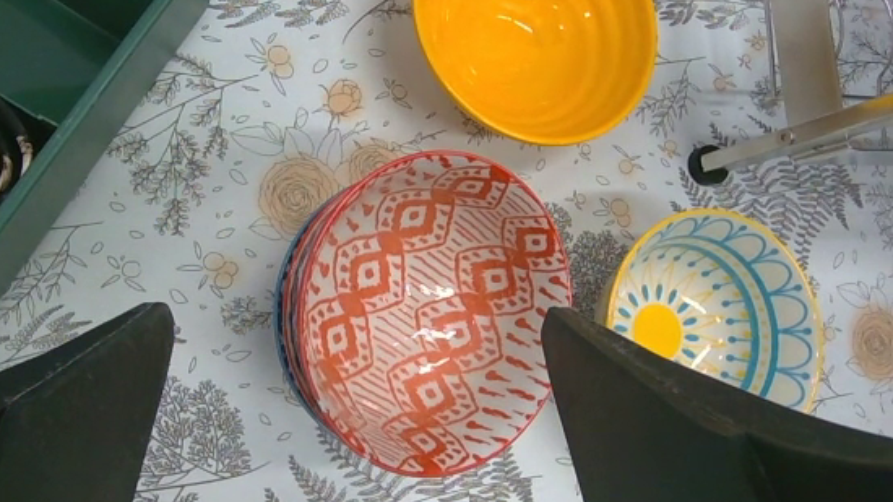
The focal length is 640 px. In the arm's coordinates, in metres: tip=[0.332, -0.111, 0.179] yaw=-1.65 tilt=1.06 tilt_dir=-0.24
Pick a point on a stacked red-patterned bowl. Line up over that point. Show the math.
Stacked red-patterned bowl: pixel (424, 311)
Where the gripper would land: (308, 327)
Offset right in the picture ≈ 0.061 m
Offset up in the picture ≈ 0.009 m
Picture right, in the arm's axes = (cos(yaw), sin(yaw)) = (cos(-1.65), sin(-1.65)) = (-0.079, -0.997)
Picture up, in the arm's axes = (-sin(yaw), cos(yaw)) = (0.997, -0.079)
Move = offset right * picture right + offset up * picture up = 0.061 * (-0.079, -0.997) + 0.009 * (0.997, -0.079) = (0.004, -0.062) m
Goal = tip + move = (0.332, -0.111) + (0.004, -0.062) = (0.336, -0.173) m
Distance to move = sqrt(0.004^2 + (-0.062)^2) = 0.062 m
Already lined up (within 0.02 m)? 0.062 >= 0.02, so no
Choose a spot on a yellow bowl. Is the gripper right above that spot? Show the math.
Yellow bowl: pixel (536, 10)
Where the gripper would land: (308, 327)
Offset right in the picture ≈ 0.131 m
Offset up in the picture ≈ 0.168 m
Picture right, in the arm's axes = (cos(yaw), sin(yaw)) = (cos(-1.65), sin(-1.65)) = (-0.079, -0.997)
Picture up, in the arm's axes = (-sin(yaw), cos(yaw)) = (0.997, -0.079)
Move = offset right * picture right + offset up * picture up = 0.131 * (-0.079, -0.997) + 0.168 * (0.997, -0.079) = (0.157, -0.144) m
Goal = tip + move = (0.332, -0.111) + (0.157, -0.144) = (0.489, -0.255) m
Distance to move = sqrt(0.157^2 + (-0.144)^2) = 0.213 m
Lined up (within 0.02 m)? 0.213 >= 0.02, so no
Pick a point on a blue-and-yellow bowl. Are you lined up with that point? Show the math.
Blue-and-yellow bowl: pixel (716, 311)
Where the gripper would land: (308, 327)
Offset right in the picture ≈ 0.237 m
Offset up in the picture ≈ 0.012 m
Picture right, in the arm's axes = (cos(yaw), sin(yaw)) = (cos(-1.65), sin(-1.65)) = (-0.079, -0.997)
Picture up, in the arm's axes = (-sin(yaw), cos(yaw)) = (0.997, -0.079)
Move = offset right * picture right + offset up * picture up = 0.237 * (-0.079, -0.997) + 0.012 * (0.997, -0.079) = (-0.007, -0.237) m
Goal = tip + move = (0.332, -0.111) + (-0.007, -0.237) = (0.325, -0.348) m
Distance to move = sqrt((-0.007)^2 + (-0.237)^2) = 0.237 m
Lined up (within 0.02 m)? 0.237 >= 0.02, so no
